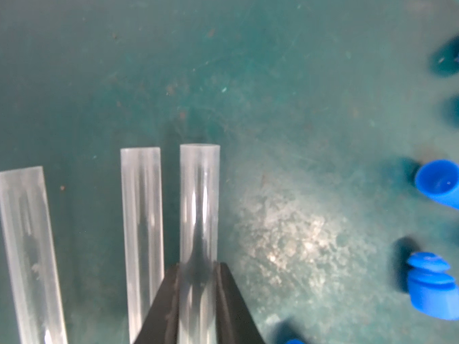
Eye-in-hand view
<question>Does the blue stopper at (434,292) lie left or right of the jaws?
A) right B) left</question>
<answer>A)</answer>
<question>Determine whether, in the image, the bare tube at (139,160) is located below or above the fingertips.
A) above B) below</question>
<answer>A)</answer>
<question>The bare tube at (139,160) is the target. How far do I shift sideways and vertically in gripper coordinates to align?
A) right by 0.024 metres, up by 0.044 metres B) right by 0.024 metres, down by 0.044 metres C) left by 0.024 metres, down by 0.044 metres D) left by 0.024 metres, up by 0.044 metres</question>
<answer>D)</answer>
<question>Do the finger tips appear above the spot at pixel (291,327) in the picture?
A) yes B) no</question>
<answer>A)</answer>
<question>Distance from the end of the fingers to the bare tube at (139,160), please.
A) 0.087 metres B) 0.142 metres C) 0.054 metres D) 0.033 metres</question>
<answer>C)</answer>
